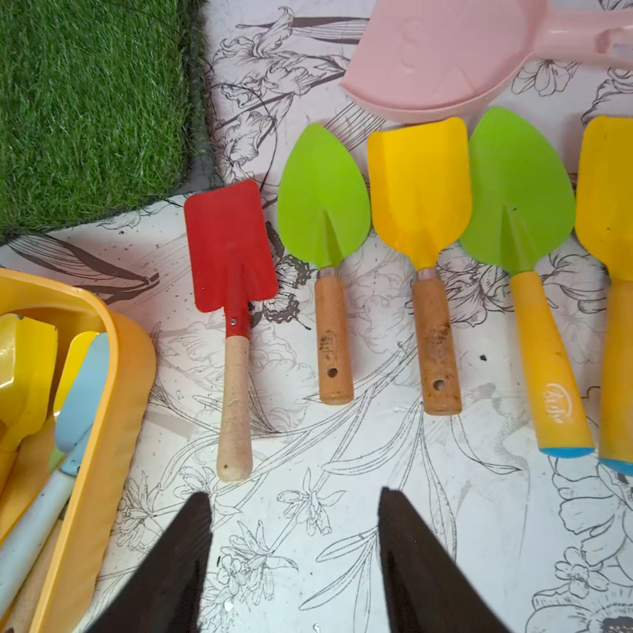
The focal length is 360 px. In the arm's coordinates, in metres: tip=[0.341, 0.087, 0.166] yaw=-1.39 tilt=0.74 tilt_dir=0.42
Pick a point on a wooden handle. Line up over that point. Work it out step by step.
Wooden handle: at (435, 348)
Where the gripper would land: (346, 450)
Offset right in the picture ≈ 0.059 m
Offset up in the picture ≈ 0.059 m
Picture right, in the arm's axes = (cos(yaw), sin(yaw)) = (cos(-1.39), sin(-1.39)) = (0.180, -0.984)
Picture up, in the arm's axes = (-sin(yaw), cos(yaw)) = (0.984, 0.180)
Move = offset right · picture right + offset up · picture up = 0.059 · (0.180, -0.984) + 0.059 · (0.984, 0.180) = (0.069, -0.047) m
New position = tip + move = (0.341, 0.087) + (0.069, -0.047) = (0.410, 0.040) m
Length of the move = √(0.069² + (-0.047)²) = 0.083 m
Lined up before the move (within 0.02 m)? 0.083 ≥ 0.02, so no
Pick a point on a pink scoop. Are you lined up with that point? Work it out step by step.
Pink scoop: at (439, 54)
Where the gripper would land: (346, 450)
Offset right in the picture ≈ 0.082 m
Offset up in the picture ≈ 0.280 m
Picture right, in the arm's axes = (cos(yaw), sin(yaw)) = (cos(-1.39), sin(-1.39)) = (0.180, -0.984)
Picture up, in the arm's axes = (-sin(yaw), cos(yaw)) = (0.984, 0.180)
Move = offset right · picture right + offset up · picture up = 0.082 · (0.180, -0.984) + 0.280 · (0.984, 0.180) = (0.290, -0.030) m
New position = tip + move = (0.341, 0.087) + (0.290, -0.030) = (0.631, 0.057) m
Length of the move = √(0.290² + (-0.030)²) = 0.292 m
Lined up (within 0.02 m)? 0.292 ≥ 0.02, so no
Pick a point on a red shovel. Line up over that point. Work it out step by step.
Red shovel: at (228, 238)
Where the gripper would land: (346, 450)
Offset right in the picture ≈ -0.086 m
Offset up in the picture ≈ 0.145 m
Picture right, in the arm's axes = (cos(yaw), sin(yaw)) = (cos(-1.39), sin(-1.39)) = (0.180, -0.984)
Picture up, in the arm's axes = (-sin(yaw), cos(yaw)) = (0.984, 0.180)
Move = offset right · picture right + offset up · picture up = -0.086 · (0.180, -0.984) + 0.145 · (0.984, 0.180) = (0.127, 0.111) m
New position = tip + move = (0.341, 0.087) + (0.127, 0.111) = (0.468, 0.198) m
Length of the move = √(0.127² + 0.111²) = 0.169 m
Lined up before the move (within 0.02 m)? 0.169 ≥ 0.02, so no
